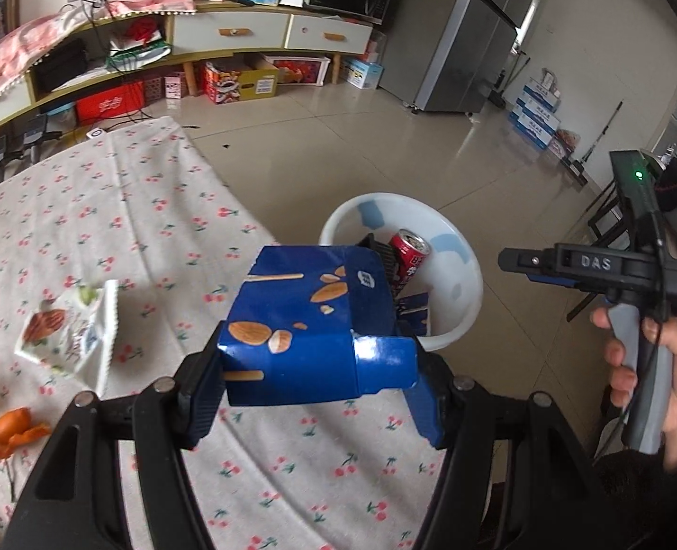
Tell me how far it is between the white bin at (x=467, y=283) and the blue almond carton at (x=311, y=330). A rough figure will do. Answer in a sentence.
The distance of the white bin at (x=467, y=283) from the blue almond carton at (x=311, y=330) is about 11 inches.
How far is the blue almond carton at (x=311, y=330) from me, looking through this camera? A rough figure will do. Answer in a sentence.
The depth at the blue almond carton at (x=311, y=330) is 4 inches.
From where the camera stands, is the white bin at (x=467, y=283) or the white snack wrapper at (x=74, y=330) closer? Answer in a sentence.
Depth-wise, of the white bin at (x=467, y=283) and the white snack wrapper at (x=74, y=330), the nearer is the white snack wrapper.
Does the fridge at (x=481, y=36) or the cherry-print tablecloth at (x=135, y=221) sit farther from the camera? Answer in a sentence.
Given the fridge at (x=481, y=36) and the cherry-print tablecloth at (x=135, y=221), the farther one from the lens is the fridge.
